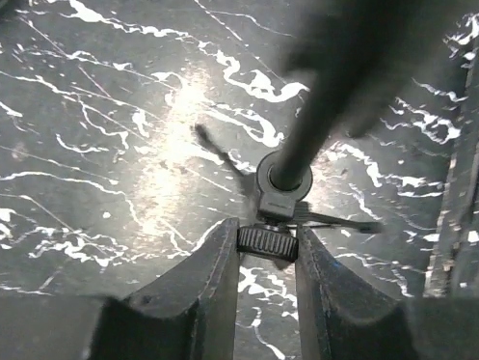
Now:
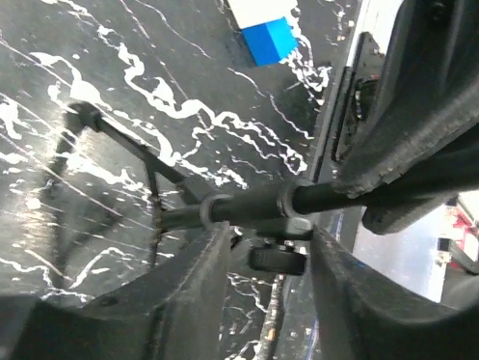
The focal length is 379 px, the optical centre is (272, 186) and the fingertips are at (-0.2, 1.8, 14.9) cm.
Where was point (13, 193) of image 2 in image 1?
[146, 175]
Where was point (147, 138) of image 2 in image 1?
[250, 123]
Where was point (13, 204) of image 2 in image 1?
[146, 183]
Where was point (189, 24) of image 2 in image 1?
[279, 18]
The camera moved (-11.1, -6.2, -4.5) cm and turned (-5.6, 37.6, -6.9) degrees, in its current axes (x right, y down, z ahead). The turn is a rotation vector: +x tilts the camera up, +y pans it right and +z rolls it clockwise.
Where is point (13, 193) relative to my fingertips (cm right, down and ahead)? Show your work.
Match in image 1: (146, 175)
Lens distortion: small
Corrected for the turn = (146, 175) rotated by (5.6, -37.6, 6.9) degrees = (-287, 66)
Parallax in x = -287 − 13 = -300 px
Pixels from centre = -287 − 272 = -559 px
Depth = (focal length × move right − pixels from centre × move ahead) / parallax = (379 × (-11.1) − (-559) × (-4.5)) / (-300) = (-4206.9 − 2515.5) / (-300) = -6722.4 / (-300) = 22.4 cm
Right of the camera ≈ -15.5 cm
Down from the camera ≈ 0.4 cm
From the fingertips = (right, down, depth) − fingertips = (-15.5, 0.4, 22.4) − (-0.2, 1.8, 14.9) = (-15.3, -1.4, 7.5) cm
Would closing now pinch that exact spot? no
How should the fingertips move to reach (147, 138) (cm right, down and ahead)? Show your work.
Match in image 1: (250, 123)
Lens distortion: small
Corrected for the turn = (250, 123) rotated by (5.6, -37.6, 6.9) degrees = (-46, 34)
Parallax in x = -46 − 147 = -193 px
Pixels from centre = -46 − 272 = -318 px
Depth = (focal length × move right − pixels from centre × move ahead) / parallax = (379 × (-11.1) − (-318) × (-4.5)) / (-193) = (-4206.9 − 1431) / (-193) = -5637.9 / (-193) = 29.2 cm
Right of the camera = (x − centre x) × depth / focal length = (147 − 272) × 29.2 / 379 = -9.6 cm
Down from the camera = (y − centre y) × depth / focal length = (138 − 186) × 29.2 / 379 = -3.7 cm
From the fingertips = (right, down, depth) − fingertips = (-9.6, -3.7, 29.2) − (-0.2, 1.8, 14.9) = (-9.4, -5.5, 14.3) cm
Would closing now pinch that exact spot? no
